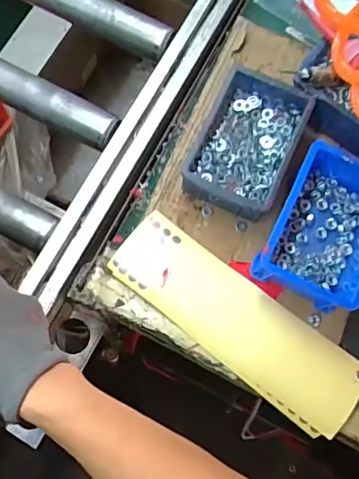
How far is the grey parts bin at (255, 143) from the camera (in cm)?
49.8
